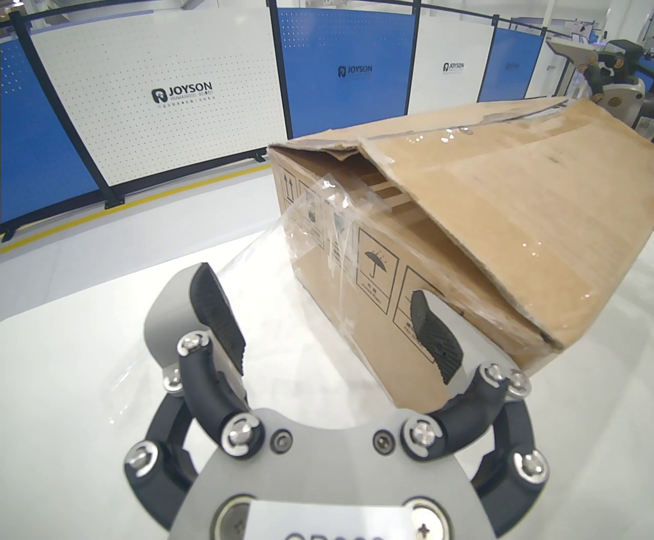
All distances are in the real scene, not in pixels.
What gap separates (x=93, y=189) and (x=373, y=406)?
2329mm

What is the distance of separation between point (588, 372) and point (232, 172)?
7.615ft

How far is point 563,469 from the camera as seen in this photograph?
0.168 metres

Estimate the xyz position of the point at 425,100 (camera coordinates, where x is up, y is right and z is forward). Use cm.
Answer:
(194.7, 105.6, 273.4)

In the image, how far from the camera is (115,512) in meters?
0.157

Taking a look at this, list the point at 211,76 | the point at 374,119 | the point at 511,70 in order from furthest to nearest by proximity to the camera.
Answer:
the point at 511,70 > the point at 374,119 > the point at 211,76

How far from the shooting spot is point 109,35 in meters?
1.244

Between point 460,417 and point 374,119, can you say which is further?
point 374,119

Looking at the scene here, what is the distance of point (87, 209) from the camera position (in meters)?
1.654

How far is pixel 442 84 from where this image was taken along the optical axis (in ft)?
8.905

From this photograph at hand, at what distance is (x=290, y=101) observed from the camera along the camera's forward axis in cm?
204.5

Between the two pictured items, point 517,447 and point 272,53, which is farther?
point 272,53

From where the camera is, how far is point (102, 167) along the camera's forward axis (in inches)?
63.12

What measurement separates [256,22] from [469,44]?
7.917 feet

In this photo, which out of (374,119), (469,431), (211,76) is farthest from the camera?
(374,119)

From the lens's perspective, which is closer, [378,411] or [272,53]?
[378,411]

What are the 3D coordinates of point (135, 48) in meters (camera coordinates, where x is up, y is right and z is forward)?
(1.348, -1.215, 1.351)

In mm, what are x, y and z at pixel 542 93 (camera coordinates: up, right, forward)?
(3007, 3560, 3814)

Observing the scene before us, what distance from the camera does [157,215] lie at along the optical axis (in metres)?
1.581

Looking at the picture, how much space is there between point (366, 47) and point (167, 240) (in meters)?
2.285

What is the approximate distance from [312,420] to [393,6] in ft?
9.910

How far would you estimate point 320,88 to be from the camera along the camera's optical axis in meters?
2.100

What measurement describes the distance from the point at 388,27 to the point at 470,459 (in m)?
2.978
